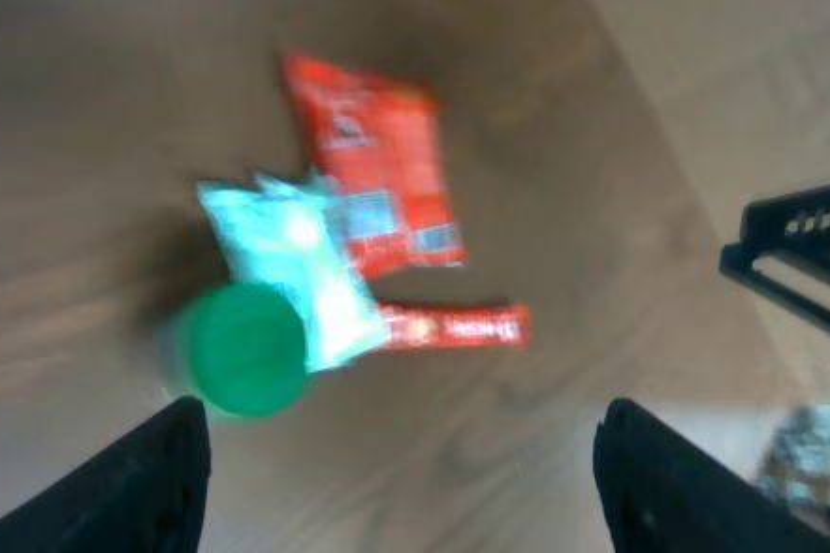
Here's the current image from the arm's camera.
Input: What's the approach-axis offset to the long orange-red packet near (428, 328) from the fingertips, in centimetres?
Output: 29.4 centimetres forward.
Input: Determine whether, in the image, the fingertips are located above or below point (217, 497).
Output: The fingertips appear above point (217, 497) in the image.
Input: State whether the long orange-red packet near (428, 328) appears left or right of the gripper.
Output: Right, I think.
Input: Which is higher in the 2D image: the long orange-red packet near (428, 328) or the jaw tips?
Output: The long orange-red packet near (428, 328) is higher in the 2D image.
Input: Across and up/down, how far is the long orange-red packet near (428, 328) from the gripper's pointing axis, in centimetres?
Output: It's 2.2 centimetres right and 19.8 centimetres down in the gripper's frame.
